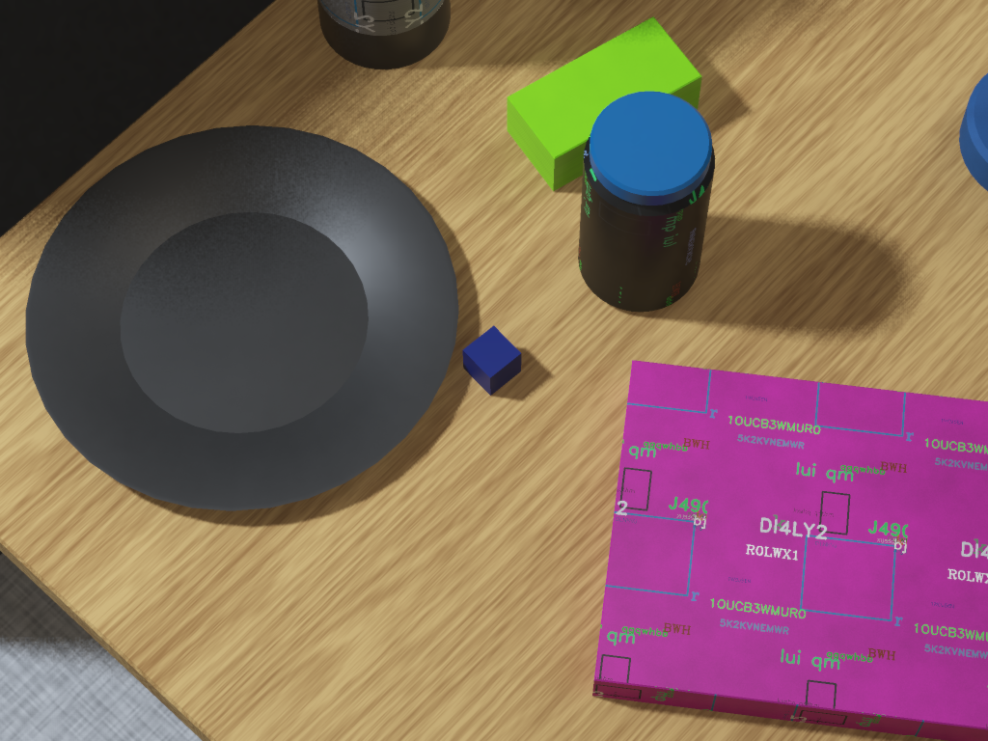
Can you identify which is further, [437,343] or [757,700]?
[437,343]

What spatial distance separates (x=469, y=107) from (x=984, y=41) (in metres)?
0.346

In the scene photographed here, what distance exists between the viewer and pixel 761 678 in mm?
1325

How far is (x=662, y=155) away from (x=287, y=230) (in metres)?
0.272

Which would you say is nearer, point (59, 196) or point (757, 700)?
point (757, 700)

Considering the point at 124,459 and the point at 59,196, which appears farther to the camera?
the point at 59,196

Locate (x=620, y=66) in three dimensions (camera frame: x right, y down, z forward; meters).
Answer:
(0.081, -0.195, 1.492)

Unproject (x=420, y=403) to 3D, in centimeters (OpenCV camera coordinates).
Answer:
(-4.5, 2.0, 141.6)

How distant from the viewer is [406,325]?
1446 mm

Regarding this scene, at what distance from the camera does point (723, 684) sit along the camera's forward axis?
4.342ft

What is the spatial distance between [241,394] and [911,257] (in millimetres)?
431

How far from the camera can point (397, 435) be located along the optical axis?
140.6 centimetres

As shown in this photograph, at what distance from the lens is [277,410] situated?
1429 millimetres

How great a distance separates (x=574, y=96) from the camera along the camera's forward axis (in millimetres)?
1482

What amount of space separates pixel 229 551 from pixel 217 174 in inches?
10.07

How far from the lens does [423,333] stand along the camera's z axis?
1.441 m

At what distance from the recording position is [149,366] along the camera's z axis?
1442mm
